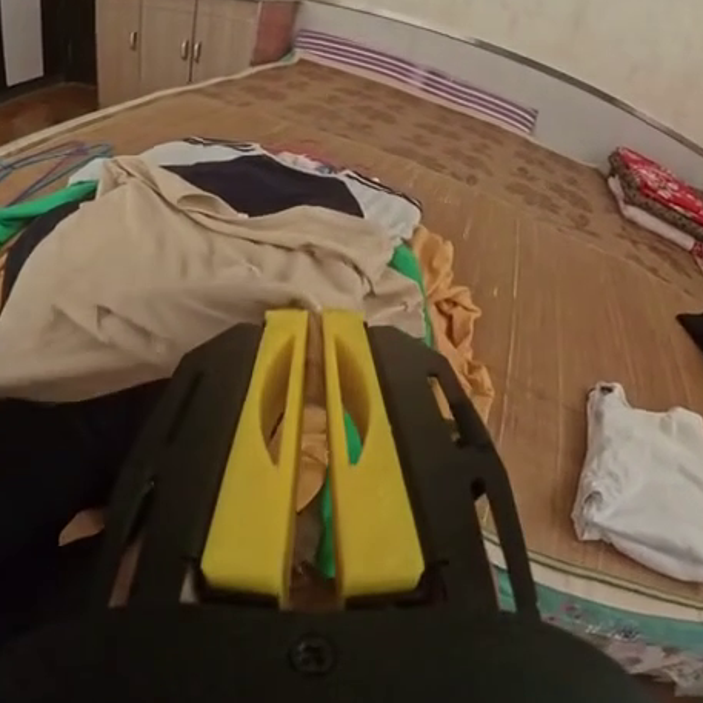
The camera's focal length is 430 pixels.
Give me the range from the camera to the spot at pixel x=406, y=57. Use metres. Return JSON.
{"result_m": 1.75}
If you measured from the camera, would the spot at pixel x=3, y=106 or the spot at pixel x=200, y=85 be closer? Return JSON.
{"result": "spot at pixel x=200, y=85"}
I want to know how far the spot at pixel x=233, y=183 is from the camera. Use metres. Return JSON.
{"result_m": 0.71}
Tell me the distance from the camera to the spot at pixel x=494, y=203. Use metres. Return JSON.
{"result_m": 1.13}
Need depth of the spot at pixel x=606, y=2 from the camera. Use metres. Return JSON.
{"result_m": 1.29}
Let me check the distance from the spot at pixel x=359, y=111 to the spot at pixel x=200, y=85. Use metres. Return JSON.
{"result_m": 0.60}
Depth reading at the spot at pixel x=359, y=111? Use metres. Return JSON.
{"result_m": 1.43}
